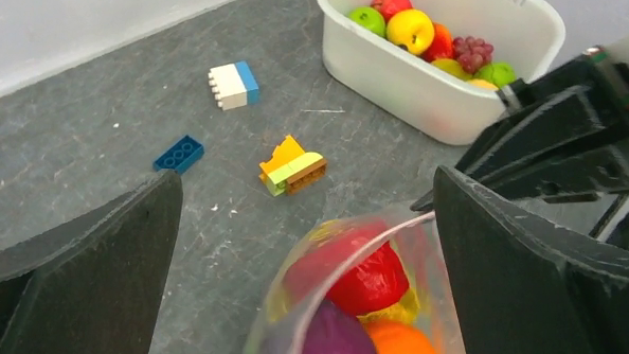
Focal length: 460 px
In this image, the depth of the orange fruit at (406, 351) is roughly 12.7 in.
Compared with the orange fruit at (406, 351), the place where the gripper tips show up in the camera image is higher.
